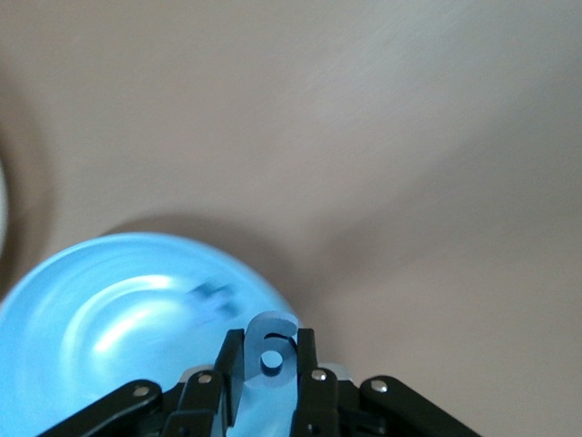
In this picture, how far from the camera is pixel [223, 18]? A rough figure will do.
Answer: approximately 201 millimetres
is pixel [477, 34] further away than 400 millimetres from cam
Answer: no
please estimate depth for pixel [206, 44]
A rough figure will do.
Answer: approximately 203 millimetres
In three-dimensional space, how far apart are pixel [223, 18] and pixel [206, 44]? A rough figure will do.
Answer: approximately 17 millimetres
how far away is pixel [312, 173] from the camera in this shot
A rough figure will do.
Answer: approximately 210 millimetres
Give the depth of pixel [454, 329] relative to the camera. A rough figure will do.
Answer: approximately 219 millimetres
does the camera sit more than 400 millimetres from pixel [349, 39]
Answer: no
